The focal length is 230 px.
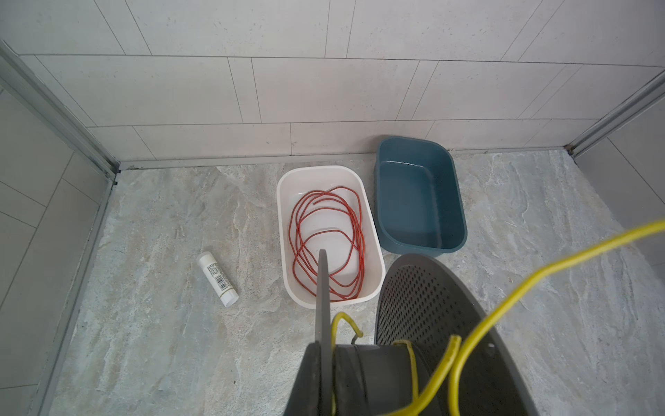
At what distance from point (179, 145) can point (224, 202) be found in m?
0.17

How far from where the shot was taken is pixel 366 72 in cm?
42.2

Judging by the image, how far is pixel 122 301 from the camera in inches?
14.95

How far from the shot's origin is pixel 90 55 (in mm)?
349

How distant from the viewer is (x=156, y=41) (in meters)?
0.34

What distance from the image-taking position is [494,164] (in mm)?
586

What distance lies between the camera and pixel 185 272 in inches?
16.08

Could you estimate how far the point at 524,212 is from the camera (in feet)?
1.73

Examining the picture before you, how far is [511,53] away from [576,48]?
0.401 ft

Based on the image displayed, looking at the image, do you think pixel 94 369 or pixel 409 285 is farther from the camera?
pixel 94 369

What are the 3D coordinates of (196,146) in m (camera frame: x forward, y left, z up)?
(0.515, 0.277, 0.155)

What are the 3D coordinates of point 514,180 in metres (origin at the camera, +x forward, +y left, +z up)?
(0.569, -0.476, 0.095)

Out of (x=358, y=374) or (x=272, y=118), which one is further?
(x=272, y=118)

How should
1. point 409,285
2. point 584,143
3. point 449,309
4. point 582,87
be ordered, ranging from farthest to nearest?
point 584,143
point 582,87
point 409,285
point 449,309

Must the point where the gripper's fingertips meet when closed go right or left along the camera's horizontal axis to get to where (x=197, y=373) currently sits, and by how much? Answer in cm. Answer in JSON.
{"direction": "left", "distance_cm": 18.4}

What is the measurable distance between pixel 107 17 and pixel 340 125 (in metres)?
0.39

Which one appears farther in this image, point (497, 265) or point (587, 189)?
point (587, 189)

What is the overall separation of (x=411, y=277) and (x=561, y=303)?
20.33 inches

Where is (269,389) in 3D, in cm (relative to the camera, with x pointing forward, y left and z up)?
(34.6, 7.7, -23.3)

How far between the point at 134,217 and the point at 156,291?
0.497 ft

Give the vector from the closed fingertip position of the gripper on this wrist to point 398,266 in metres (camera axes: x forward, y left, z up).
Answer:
(0.065, -0.054, 0.022)

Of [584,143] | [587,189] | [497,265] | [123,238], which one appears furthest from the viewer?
[584,143]

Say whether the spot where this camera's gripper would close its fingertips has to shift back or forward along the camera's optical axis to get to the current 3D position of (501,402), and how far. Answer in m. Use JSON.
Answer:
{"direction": "back", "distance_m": 0.017}

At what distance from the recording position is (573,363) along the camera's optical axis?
398 mm

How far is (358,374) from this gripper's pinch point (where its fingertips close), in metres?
0.04

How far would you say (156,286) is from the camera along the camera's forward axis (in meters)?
0.39

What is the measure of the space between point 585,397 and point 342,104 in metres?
0.63
